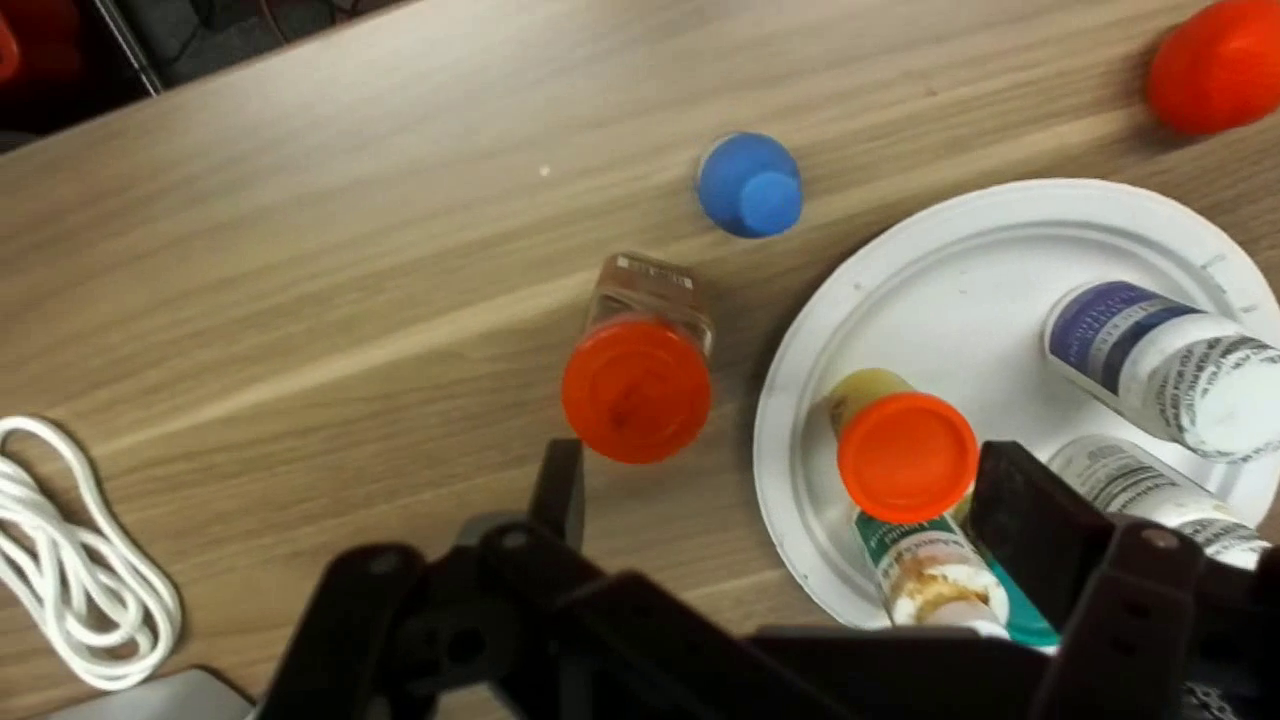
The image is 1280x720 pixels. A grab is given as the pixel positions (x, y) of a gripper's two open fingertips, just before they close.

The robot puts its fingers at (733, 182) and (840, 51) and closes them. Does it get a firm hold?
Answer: No

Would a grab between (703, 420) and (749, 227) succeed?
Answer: No

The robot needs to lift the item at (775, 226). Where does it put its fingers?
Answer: [[695, 244], [793, 117]]

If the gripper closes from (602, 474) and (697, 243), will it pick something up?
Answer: Yes

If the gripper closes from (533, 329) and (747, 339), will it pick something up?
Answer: Yes

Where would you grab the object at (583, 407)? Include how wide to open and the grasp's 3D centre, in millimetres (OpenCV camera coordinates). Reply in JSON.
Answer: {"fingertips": [[540, 349], [738, 369]], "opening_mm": 65, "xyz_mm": [-1, -2, 240]}

